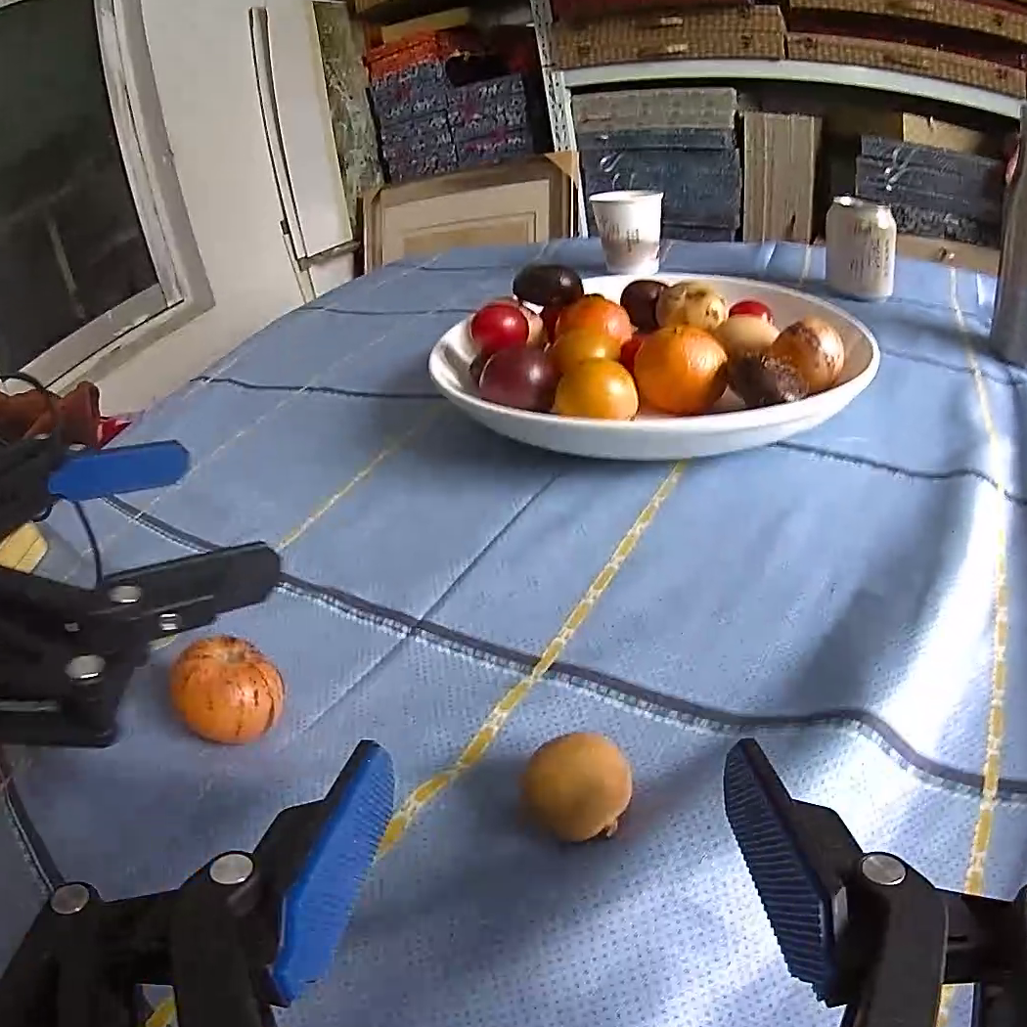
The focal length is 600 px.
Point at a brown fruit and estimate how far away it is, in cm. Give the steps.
Position in the image: (577, 786)
Edge pixels: (520, 787), (633, 787)
Apparent size = 633 − 520 = 113 px
Real size ≈ 2.8 cm
Depth = focal length × real size / apparent size = 600 × 2.8 / 113 = 14.9 cm
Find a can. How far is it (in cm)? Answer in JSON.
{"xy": [860, 246], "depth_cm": 40.9}
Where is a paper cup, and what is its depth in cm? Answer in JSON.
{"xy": [626, 229], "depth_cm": 50.4}
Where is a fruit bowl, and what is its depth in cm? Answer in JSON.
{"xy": [655, 431], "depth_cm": 23.2}
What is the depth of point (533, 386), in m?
0.28
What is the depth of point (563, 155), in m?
1.15
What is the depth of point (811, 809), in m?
0.09
